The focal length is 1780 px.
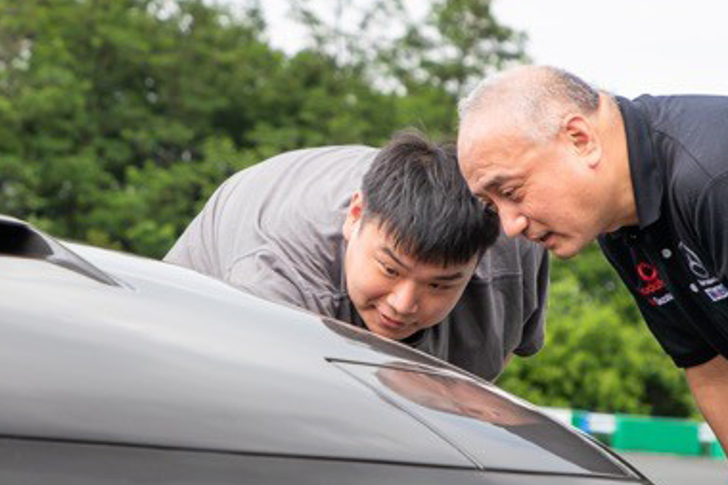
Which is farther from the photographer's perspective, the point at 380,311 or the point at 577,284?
the point at 577,284

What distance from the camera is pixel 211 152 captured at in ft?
91.7

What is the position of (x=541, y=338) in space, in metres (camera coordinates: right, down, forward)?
(0.44, 0.24, 4.51)

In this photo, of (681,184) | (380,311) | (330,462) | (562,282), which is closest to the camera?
(330,462)

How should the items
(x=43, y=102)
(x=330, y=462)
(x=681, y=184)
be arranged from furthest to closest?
(x=43, y=102) > (x=681, y=184) > (x=330, y=462)

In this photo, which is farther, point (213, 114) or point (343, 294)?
point (213, 114)

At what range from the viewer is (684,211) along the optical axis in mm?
2999

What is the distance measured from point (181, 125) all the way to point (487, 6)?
5.33m

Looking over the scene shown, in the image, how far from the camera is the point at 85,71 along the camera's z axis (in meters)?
28.5

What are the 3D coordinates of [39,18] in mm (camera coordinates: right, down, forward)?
(-5165, -3568, 28085)

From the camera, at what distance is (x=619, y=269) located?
336 centimetres

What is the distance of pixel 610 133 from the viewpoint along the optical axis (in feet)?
10.1

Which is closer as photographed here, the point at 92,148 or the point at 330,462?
the point at 330,462

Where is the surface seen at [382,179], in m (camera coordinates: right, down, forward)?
(0.04, -0.13, 3.70)

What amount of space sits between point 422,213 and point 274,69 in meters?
25.7

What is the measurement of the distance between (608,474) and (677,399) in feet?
62.1

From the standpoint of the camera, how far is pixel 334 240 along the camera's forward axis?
3856mm

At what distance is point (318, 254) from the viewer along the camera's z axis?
3.80m

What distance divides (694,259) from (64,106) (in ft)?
82.4

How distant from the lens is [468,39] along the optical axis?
1143 inches

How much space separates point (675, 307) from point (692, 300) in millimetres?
129

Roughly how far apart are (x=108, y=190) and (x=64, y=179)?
879 millimetres

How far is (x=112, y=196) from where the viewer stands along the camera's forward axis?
2734cm
